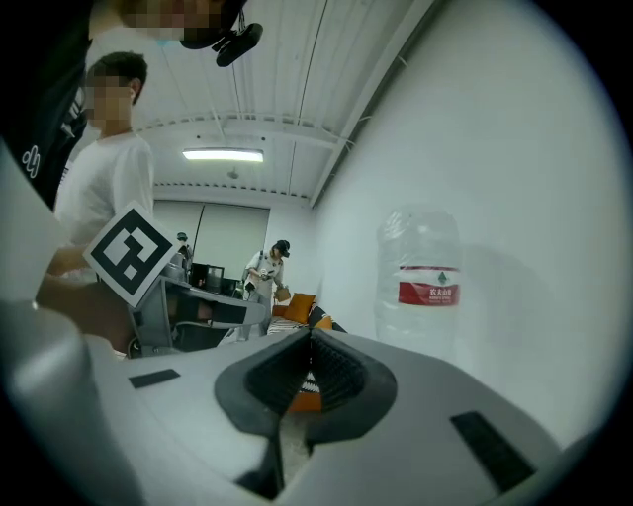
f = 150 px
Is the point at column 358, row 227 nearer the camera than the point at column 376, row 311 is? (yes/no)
no
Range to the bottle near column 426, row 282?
Roughly 31.3 centimetres from the viewpoint.
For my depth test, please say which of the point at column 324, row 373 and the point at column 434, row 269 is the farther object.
That would be the point at column 434, row 269.
